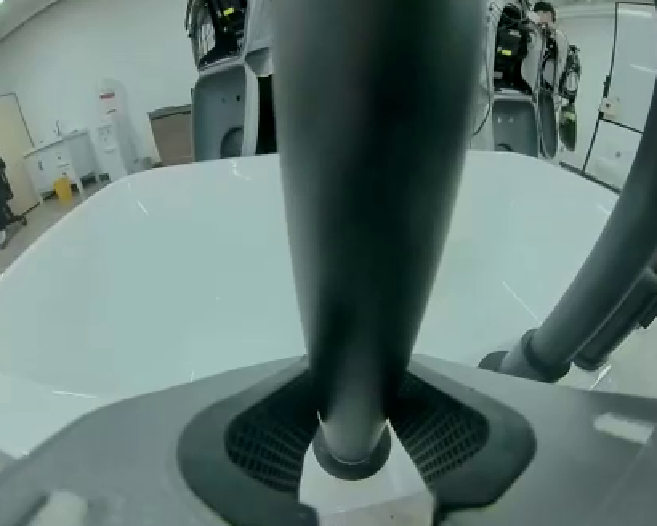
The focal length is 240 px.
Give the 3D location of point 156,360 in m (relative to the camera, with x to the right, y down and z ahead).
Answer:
(-0.439, 0.252, 0.542)

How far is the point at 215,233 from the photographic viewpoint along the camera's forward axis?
68.6 centimetres

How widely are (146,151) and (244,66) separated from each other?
9.500 feet

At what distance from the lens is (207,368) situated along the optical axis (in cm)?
61.1

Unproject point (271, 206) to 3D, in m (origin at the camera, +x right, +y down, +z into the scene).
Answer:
(-0.164, -0.161, 0.677)

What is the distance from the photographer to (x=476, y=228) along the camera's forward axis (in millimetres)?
778

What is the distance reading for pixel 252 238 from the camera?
708mm

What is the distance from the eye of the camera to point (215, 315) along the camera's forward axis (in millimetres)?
717

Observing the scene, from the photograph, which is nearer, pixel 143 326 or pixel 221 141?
pixel 143 326

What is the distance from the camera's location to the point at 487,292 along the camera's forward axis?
74.1 centimetres

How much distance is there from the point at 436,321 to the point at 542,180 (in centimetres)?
62.1

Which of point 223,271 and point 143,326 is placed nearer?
point 143,326

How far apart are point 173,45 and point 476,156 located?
3267 mm

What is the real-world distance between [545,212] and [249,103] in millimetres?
1024

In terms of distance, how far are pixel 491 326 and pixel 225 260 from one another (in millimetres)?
852

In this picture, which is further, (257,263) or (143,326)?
(257,263)

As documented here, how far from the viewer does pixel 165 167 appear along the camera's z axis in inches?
24.51

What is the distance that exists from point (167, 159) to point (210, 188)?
2320 millimetres

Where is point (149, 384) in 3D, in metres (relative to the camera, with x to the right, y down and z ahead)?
(-0.430, 0.296, 0.494)

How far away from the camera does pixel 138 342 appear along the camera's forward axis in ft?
1.696

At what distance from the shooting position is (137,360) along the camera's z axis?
49.3 centimetres
